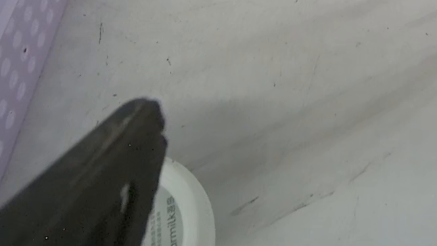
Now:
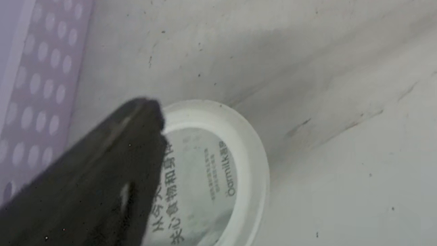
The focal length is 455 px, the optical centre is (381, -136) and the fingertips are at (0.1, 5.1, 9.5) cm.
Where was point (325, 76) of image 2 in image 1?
[278, 152]
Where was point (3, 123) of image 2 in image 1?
out of view
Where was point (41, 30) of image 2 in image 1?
out of view
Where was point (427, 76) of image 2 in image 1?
[380, 158]
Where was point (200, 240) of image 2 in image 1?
out of view
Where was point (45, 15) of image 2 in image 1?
[2, 60]
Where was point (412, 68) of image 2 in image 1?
[366, 148]
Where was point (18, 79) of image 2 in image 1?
out of view
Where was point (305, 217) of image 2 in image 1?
out of view
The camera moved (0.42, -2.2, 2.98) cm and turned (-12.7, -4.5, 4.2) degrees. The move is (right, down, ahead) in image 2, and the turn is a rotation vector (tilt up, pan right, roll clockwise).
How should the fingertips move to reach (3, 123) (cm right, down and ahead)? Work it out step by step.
Match in image 1: out of view, so can't triangulate
Depth ≈ 20.0 cm
Right of the camera ≈ -16.7 cm
Down from the camera ≈ 10.7 cm
Offset = (right, down, depth) − fingertips = (-16.7, 10.7, 20.0) − (0.1, 5.1, 9.5) = (-16.8, 5.6, 10.5) cm
Would the fingertips close on that exact spot? no
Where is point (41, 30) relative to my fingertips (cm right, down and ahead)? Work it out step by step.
Match in image 1: out of view, so can't triangulate
Depth ≈ 23.5 cm
Right of the camera ≈ -17.6 cm
Down from the camera ≈ 8.0 cm
Offset = (right, down, depth) − fingertips = (-17.6, 8.0, 23.5) − (0.1, 5.1, 9.5) = (-17.7, 2.9, 14.0) cm
Would the fingertips close on that exact spot? no
